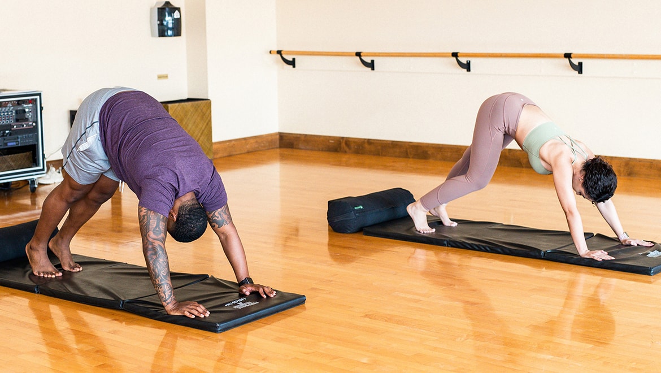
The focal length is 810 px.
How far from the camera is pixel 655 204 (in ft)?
16.7

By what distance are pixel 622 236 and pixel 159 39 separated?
438 centimetres

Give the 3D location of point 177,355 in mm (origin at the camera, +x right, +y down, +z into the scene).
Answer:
(-499, 553, 2631)

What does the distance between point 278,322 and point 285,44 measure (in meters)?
5.10

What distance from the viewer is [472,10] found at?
6.55m

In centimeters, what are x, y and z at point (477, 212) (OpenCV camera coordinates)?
(89, 16, 487)

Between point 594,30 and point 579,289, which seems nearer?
point 579,289

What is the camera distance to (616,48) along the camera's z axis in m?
5.92

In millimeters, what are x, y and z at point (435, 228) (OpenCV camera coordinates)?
(575, 227, 4398)

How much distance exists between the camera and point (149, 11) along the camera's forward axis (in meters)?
6.72

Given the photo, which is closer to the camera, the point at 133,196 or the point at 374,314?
the point at 374,314

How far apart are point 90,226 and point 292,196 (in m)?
1.42

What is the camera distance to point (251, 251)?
13.2ft

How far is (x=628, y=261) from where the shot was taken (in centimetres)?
362

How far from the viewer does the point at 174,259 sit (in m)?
3.90

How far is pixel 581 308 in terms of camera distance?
122 inches

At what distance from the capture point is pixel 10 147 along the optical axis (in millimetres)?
5465

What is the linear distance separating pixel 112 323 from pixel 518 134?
2139mm

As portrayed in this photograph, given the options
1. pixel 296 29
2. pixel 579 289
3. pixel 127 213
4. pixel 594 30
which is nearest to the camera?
pixel 579 289

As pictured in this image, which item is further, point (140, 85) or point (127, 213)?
point (140, 85)

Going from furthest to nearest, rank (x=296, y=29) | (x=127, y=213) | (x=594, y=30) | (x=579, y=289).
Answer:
(x=296, y=29)
(x=594, y=30)
(x=127, y=213)
(x=579, y=289)

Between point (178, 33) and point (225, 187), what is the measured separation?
170 centimetres

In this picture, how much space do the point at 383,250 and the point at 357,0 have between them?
370cm
